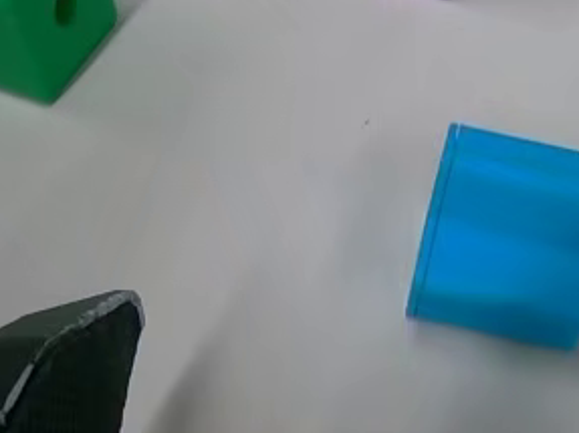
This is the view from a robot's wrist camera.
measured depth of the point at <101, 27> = 17.5 cm
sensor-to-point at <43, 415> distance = 7.1 cm
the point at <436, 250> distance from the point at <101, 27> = 9.4 cm
